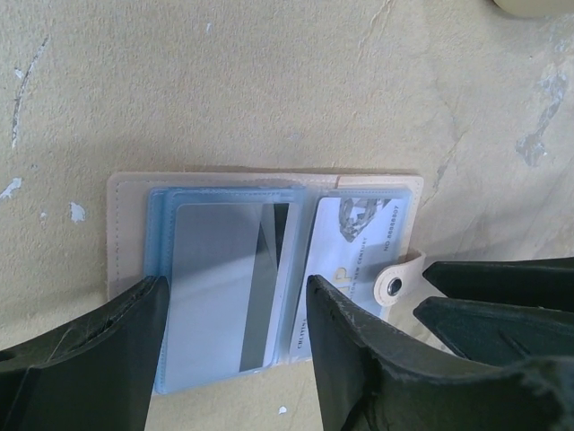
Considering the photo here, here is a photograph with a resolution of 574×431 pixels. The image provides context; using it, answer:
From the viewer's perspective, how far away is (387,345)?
0.273 feet

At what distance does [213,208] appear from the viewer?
0.151 meters

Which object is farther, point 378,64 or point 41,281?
point 378,64

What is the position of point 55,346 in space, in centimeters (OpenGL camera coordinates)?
(-4.7, -2.7, -7.4)

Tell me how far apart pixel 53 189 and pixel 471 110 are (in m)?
0.210

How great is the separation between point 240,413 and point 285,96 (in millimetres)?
166

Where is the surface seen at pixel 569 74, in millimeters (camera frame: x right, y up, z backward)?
(176, 88, -254)

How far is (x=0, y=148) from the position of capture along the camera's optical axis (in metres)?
0.115

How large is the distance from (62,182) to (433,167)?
0.184m

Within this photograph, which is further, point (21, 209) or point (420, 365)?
point (21, 209)

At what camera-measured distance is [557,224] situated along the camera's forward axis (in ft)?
1.026

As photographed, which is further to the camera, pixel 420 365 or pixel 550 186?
pixel 550 186

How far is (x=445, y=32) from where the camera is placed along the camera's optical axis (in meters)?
0.192

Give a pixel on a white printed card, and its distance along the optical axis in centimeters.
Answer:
[359,238], 19.7 centimeters

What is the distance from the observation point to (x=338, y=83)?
0.171 m

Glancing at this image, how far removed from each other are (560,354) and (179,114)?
18.1cm

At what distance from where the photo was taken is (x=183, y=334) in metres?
0.162

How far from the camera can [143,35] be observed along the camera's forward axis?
0.413 ft
